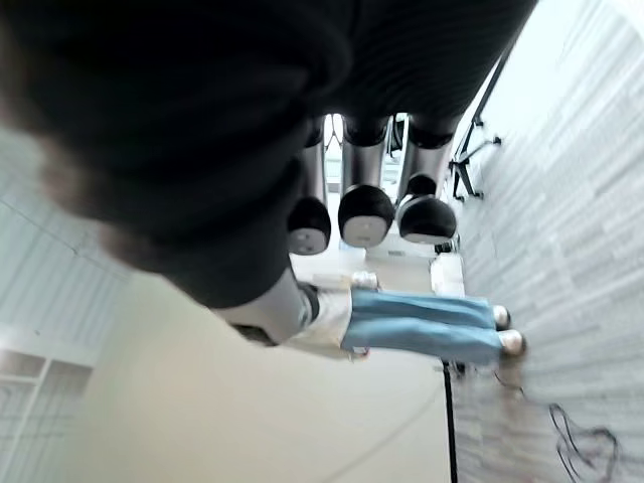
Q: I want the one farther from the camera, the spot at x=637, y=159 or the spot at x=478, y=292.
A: The spot at x=478, y=292.
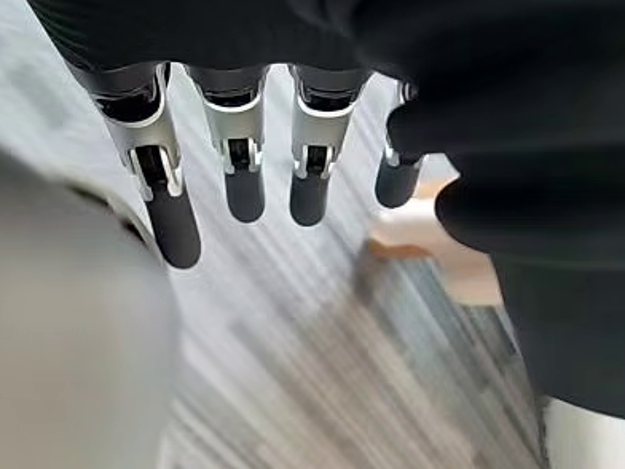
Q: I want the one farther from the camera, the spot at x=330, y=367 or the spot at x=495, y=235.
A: The spot at x=330, y=367.
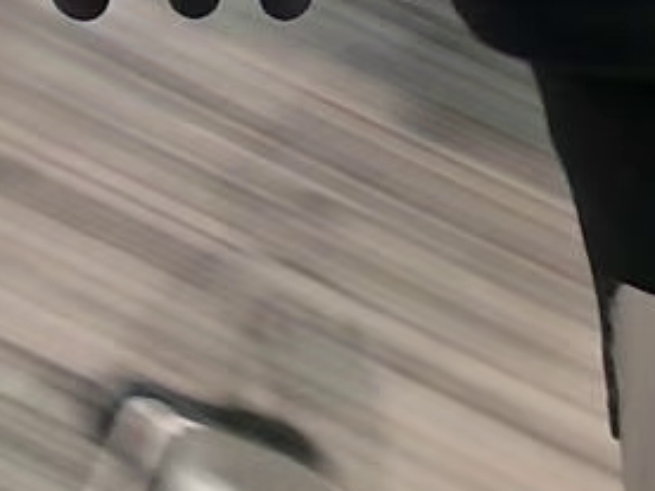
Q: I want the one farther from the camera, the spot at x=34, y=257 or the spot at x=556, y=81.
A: The spot at x=34, y=257.
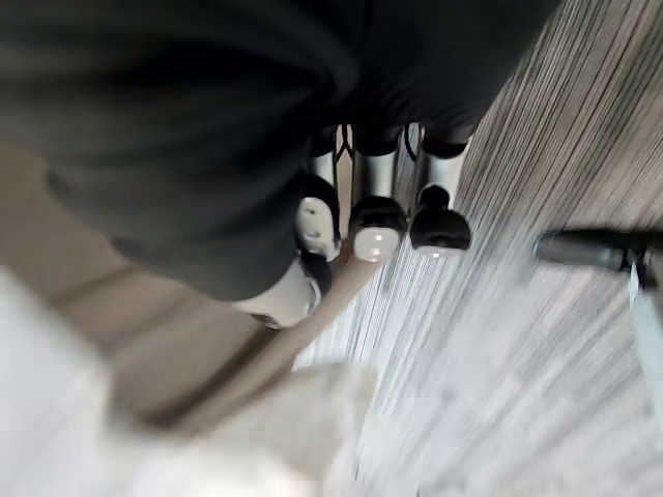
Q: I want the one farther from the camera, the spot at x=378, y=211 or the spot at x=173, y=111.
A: The spot at x=378, y=211.
